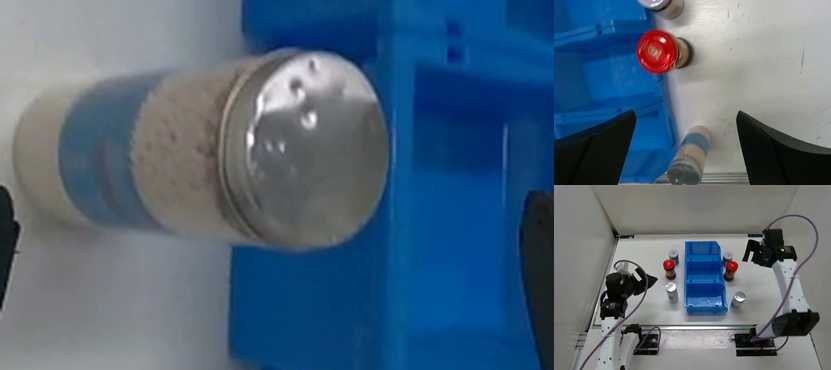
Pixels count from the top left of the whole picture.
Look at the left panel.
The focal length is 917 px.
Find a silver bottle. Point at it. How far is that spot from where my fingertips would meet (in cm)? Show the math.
Where the fingertips would meet: at (261, 209), depth: about 14.9 cm
Silver bottle: at (205, 152), depth: about 26.4 cm
Forward = object depth - fingertip depth = 26.4 - 14.9 = 11.5 cm
Right of the fingertips: about -2.0 cm
Down from the fingertips: about -0.4 cm
Total distance = sqrt(forward^2 + right^2 + down^2) = sqrt(11.5^2 + (-2.0)^2 + (-0.4)^2) = 11.7 cm
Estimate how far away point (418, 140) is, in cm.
51.2
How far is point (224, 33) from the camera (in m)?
0.433
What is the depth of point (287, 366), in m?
0.390
